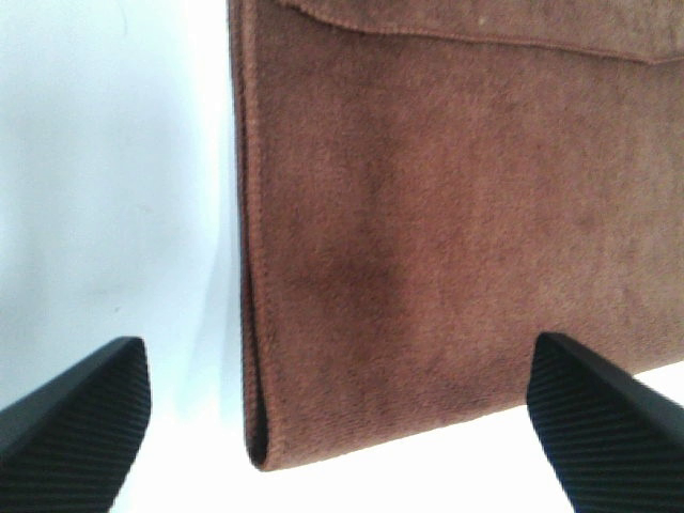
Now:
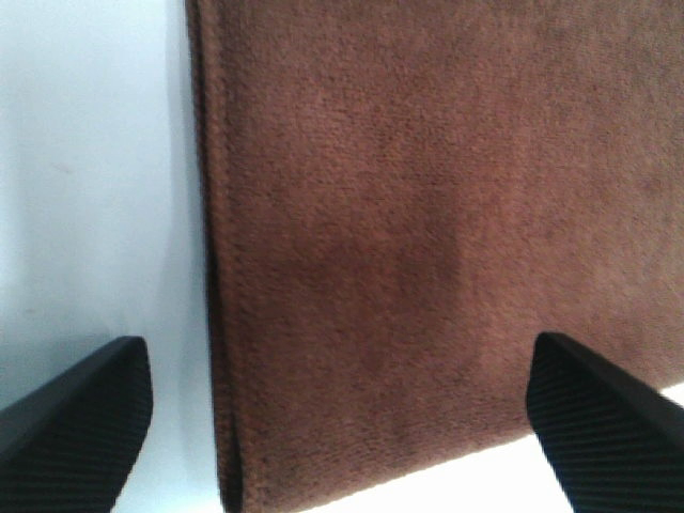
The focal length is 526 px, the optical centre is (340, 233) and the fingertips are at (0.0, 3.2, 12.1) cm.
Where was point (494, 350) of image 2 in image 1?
[457, 348]
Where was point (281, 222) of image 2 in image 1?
[297, 248]
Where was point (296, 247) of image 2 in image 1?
[308, 266]
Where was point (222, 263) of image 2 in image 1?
[255, 277]
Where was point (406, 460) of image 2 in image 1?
[387, 429]
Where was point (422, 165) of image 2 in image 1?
[403, 205]
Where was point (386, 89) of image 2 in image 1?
[376, 149]
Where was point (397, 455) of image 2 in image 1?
[380, 425]
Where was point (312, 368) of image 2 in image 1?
[317, 357]
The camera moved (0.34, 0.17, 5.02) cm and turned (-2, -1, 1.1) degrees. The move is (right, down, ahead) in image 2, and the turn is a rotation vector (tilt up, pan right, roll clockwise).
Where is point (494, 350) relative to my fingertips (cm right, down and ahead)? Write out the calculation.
In image 1: (457, 348)
Lens distortion: small
Corrected for the turn = (457, 348) rotated by (2, 1, -1.1) degrees = (468, 327)
Parallax in x = 468 - 494 = -26 px
Pixels from centre = 468 - 340 = 128 px
Depth = (focal length * move right - pixels from centre * move ahead) / parallax = (526 * 0.34 - 128 * 5.02) / (-26) = (178.84 - 642.56) / (-26) = -463.72 / (-26) = 17.8 cm
Right of the camera = (x - centre x) * depth / focal length = (494 - 340) * 17.8 / 526 = 5.2 cm
Down from the camera = (y - centre y) * depth / focal length = (350 - 233) * 17.8 / 526 = 4.0 cm
From the fingertips = (right, down, depth) - fingertips = (5.2, 4.0, 17.8) - (0.0, 3.2, 12.1) = (5.2, 0.8, 5.7) cm
Is that point where the fingertips would close? no
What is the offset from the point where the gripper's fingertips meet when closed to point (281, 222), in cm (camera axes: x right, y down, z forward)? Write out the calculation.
In image 1: (297, 248)
Lens distortion: small
Corrected for the turn = (297, 248) rotated by (2, 1, -1.1) degrees = (306, 230)
Parallax in x = 306 - 281 = 25 px
Pixels from centre = 306 - 340 = -34 px
Depth = (focal length * move right - pixels from centre * move ahead) / parallax = (526 * 0.34 - (-34) * 5.02) / 25 = (178.84 - (-170.68)) / 25 = 349.52 / 25 = 14.0 cm
Right of the camera = (x - centre x) * depth / focal length = (281 - 340) * 14.0 / 526 = -1.6 cm
Down from the camera = (y - centre y) * depth / focal length = (222 - 233) * 14.0 / 526 = -0.3 cm
From the fingertips = (right, down, depth) - fingertips = (-1.6, -0.3, 14.0) - (0.0, 3.2, 12.1) = (-1.6, -3.5, 1.9) cm
Is that point where the fingertips would close? no
